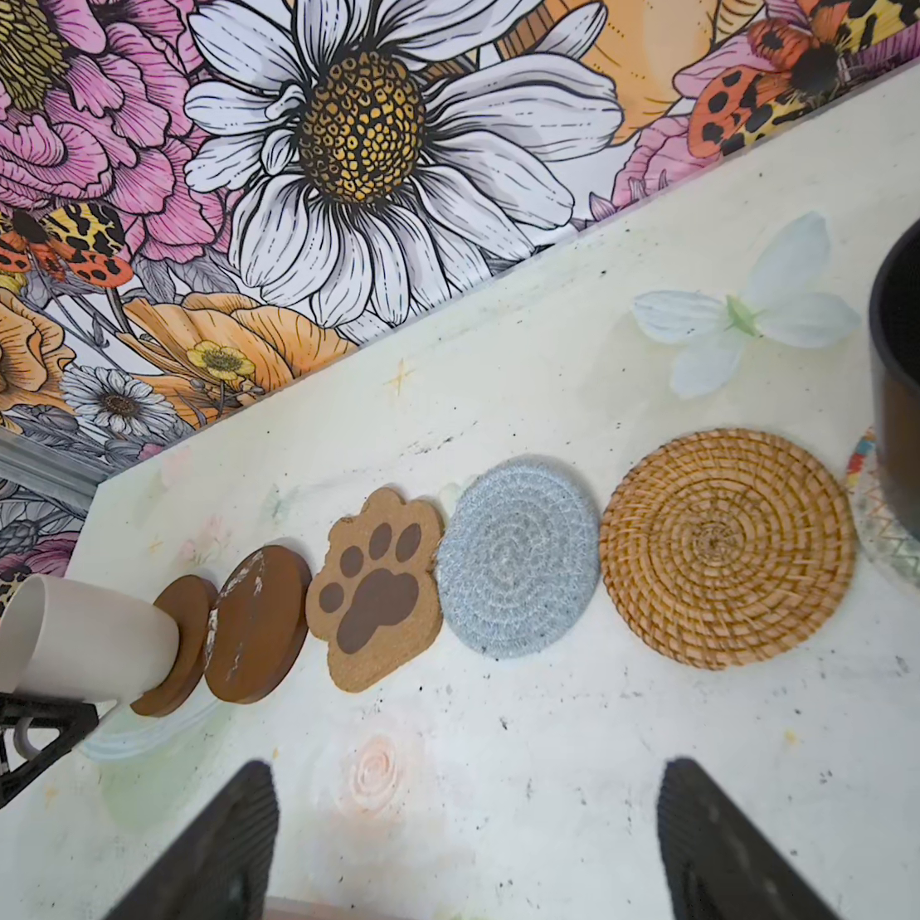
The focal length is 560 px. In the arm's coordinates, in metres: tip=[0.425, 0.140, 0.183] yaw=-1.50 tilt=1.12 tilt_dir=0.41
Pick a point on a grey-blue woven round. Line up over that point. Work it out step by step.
Grey-blue woven round: pixel (518, 557)
Going straight down, the gripper lands at: (714, 815)
Offset right in the picture ≈ -0.077 m
Offset up in the picture ≈ 0.118 m
Picture right, in the arm's axes = (cos(yaw), sin(yaw)) = (cos(-1.50), sin(-1.50)) = (0.071, -0.997)
Picture up, in the arm's axes = (-sin(yaw), cos(yaw)) = (0.997, 0.071)
Move = offset right × picture right + offset up × picture up = -0.077 × (0.071, -0.997) + 0.118 × (0.997, 0.071) = (0.112, 0.085) m
New position = tip + move = (0.425, 0.140) + (0.112, 0.085) = (0.537, 0.225) m
Length of the move = √(0.112² + 0.085²) = 0.141 m
Lined up before moving (within 0.02 m)? 0.141 ≥ 0.02, so no
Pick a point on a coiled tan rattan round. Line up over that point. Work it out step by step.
Coiled tan rattan round: pixel (723, 549)
Going straight down, the gripper lands at: (714, 815)
Offset right in the picture ≈ 0.027 m
Offset up in the picture ≈ 0.096 m
Picture right, in the arm's axes = (cos(yaw), sin(yaw)) = (cos(-1.50), sin(-1.50)) = (0.071, -0.997)
Picture up, in the arm's axes = (-sin(yaw), cos(yaw)) = (0.997, 0.071)
Move = offset right × picture right + offset up × picture up = 0.027 × (0.071, -0.997) + 0.096 × (0.997, 0.071) = (0.098, -0.020) m
New position = tip + move = (0.425, 0.140) + (0.098, -0.020) = (0.523, 0.120) m
Length of the move = √(0.098² + (-0.020)²) = 0.100 m
Lined up before moving (within 0.02 m)? 0.100 ≥ 0.02, so no
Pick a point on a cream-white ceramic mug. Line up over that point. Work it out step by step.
Cream-white ceramic mug: pixel (74, 635)
Going straight down, the gripper lands at: (714, 815)
Offset right in the picture ≈ -0.369 m
Offset up in the picture ≈ 0.105 m
Picture right, in the arm's axes = (cos(yaw), sin(yaw)) = (cos(-1.50), sin(-1.50)) = (0.071, -0.997)
Picture up, in the arm's axes = (-sin(yaw), cos(yaw)) = (0.997, 0.071)
Move = offset right × picture right + offset up × picture up = -0.369 × (0.071, -0.997) + 0.105 × (0.997, 0.071) = (0.078, 0.375) m
New position = tip + move = (0.425, 0.140) + (0.078, 0.375) = (0.503, 0.515) m
Length of the move = √(0.078² + 0.375²) = 0.383 m
Lined up before moving (within 0.02 m)? 0.383 ≥ 0.02, so no
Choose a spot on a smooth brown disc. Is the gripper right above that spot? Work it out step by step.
Smooth brown disc: pixel (186, 647)
Going straight down, the gripper lands at: (714, 815)
Offset right in the picture ≈ -0.379 m
Offset up in the picture ≈ 0.117 m
Picture right, in the arm's axes = (cos(yaw), sin(yaw)) = (cos(-1.50), sin(-1.50)) = (0.071, -0.997)
Picture up, in the arm's axes = (-sin(yaw), cos(yaw)) = (0.997, 0.071)
Move = offset right × picture right + offset up × picture up = -0.379 × (0.071, -0.997) + 0.117 × (0.997, 0.071) = (0.090, 0.386) m
New position = tip + move = (0.425, 0.140) + (0.090, 0.386) = (0.515, 0.526) m
Length of the move = √(0.090² + 0.386²) = 0.396 m
Lined up (within 0.02 m)? 0.396 ≥ 0.02, so no
